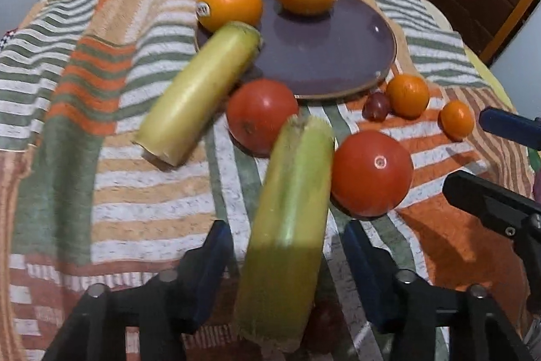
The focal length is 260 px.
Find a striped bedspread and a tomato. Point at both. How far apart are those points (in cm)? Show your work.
Striped bedspread: pixel (129, 214), depth ≈ 13.0 cm
Tomato: pixel (372, 170), depth ≈ 12.7 cm
Gap in the image plane ≈ 13.9 cm
Depth gap = 13.0 − 12.7 = 0.3 cm
Straight-line distance = √(gap in the image plane² + depth gap²) = √(13.9² + 0.3²) = 13.9 cm
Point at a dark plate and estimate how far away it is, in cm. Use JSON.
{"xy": [335, 54], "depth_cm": 22.2}
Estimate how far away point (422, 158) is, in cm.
17.3
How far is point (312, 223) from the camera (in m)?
0.110
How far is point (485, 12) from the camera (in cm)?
121.1
